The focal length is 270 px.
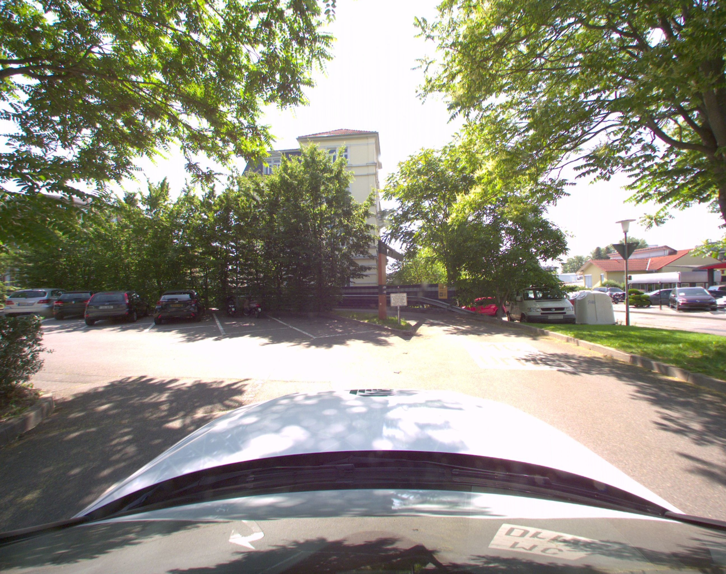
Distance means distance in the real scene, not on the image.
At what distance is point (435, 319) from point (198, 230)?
1277 cm

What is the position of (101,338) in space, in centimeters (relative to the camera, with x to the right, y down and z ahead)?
(-884, 176, 902)

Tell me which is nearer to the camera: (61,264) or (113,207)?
(113,207)

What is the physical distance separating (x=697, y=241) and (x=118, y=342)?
17475 mm

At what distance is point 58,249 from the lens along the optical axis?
11.9 ft

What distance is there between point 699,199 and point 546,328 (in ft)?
15.4

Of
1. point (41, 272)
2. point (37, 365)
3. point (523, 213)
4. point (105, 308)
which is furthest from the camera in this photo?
point (41, 272)

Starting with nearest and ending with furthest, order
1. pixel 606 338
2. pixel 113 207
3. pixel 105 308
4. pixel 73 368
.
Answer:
pixel 113 207 → pixel 73 368 → pixel 606 338 → pixel 105 308

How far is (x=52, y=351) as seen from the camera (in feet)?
13.0

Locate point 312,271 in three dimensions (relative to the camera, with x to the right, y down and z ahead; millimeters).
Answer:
(-2710, -655, 13327)

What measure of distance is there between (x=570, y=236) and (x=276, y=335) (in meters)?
13.6

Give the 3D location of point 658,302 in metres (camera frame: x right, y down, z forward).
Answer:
(26.78, 1.55, 25.09)

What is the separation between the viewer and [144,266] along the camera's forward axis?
15977mm

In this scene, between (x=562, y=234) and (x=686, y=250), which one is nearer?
(x=686, y=250)

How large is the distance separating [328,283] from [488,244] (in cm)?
751

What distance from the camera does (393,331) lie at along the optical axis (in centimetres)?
921

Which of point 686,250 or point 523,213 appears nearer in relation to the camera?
point 686,250

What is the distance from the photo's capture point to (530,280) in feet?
37.9

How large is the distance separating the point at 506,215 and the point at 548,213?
5.14 meters

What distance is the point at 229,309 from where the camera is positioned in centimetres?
1396

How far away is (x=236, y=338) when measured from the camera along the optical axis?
28.5 ft

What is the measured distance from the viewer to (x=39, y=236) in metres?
4.15

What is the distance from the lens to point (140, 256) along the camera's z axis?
677 inches
